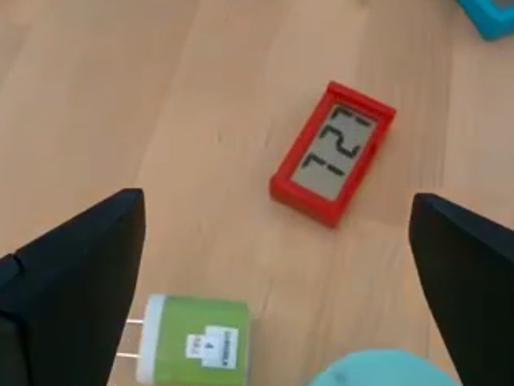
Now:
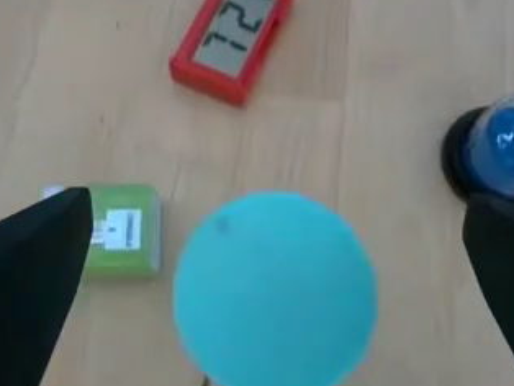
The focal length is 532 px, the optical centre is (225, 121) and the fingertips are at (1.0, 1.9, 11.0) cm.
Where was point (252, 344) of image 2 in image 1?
out of view
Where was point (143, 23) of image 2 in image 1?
[244, 139]
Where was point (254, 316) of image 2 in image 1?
out of view
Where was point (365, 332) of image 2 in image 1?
out of view
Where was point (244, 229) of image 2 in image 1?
out of view
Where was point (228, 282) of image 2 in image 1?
out of view
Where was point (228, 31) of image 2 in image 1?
[326, 155]
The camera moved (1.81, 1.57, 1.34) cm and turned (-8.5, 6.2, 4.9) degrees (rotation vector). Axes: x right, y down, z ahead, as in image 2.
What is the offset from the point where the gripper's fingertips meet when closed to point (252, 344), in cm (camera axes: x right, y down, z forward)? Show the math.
In image 1: out of view, so can't triangulate
Estimated depth: about 10.7 cm
Right of the camera = (x - centre x) * depth / focal length = (252 - 225) * 10.7 / 532 = 0.5 cm
Down from the camera = (y - centre y) * depth / focal length = (344 - 121) * 10.7 / 532 = 4.5 cm
Offset = (right, down, depth) - fingertips = (0.5, 4.5, 10.7) - (1.0, 1.9, 11.0) = (-0.5, 2.6, -0.3) cm
Would closing now pinch that exact spot? no
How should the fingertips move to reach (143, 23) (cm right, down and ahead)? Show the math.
In image 1: (244, 139)
Lens distortion: small
Without the rotation = (244, 139) rotated by (8.5, -6.2, -4.9) degrees = (184, 61)
Shift in x = 184 - 143 = 41 px
Pixels from centre = 184 - 225 = -41 px
Depth = (focal length * move right - pixels from centre * move ahead) / shift = (532 * 1.81 - (-41) * 1.34) / 41 = (962.92 - (-54.94)) / 41 = 1017.86 / 41 = 24.8 cm
Right of the camera = (x - centre x) * depth / focal length = (143 - 225) * 24.8 / 532 = -3.8 cm
Down from the camera = (y - centre y) * depth / focal length = (23 - 121) * 24.8 / 532 = -4.6 cm
Offset = (right, down, depth) - fingertips = (-3.8, -4.6, 24.8) - (1.0, 1.9, 11.0) = (-4.8, -6.5, 13.8) cm
Would closing now pinch that exact spot? no
